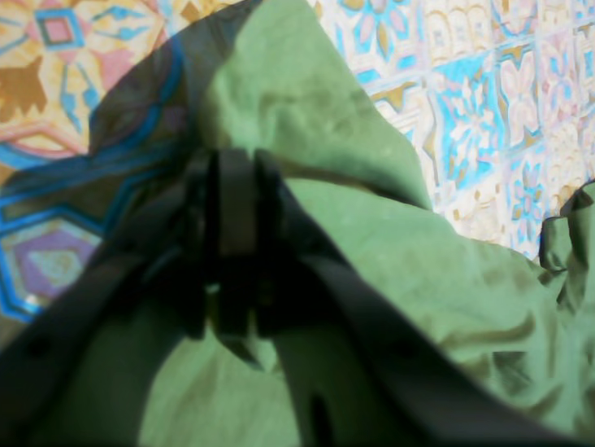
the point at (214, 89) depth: 167 millimeters
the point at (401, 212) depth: 239 millimeters
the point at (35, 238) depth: 126 millimeters
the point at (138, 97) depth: 147 millimeters
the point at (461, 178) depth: 316 millimeters
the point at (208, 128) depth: 164 millimeters
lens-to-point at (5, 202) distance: 120 millimeters
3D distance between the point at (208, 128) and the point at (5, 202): 75 millimeters
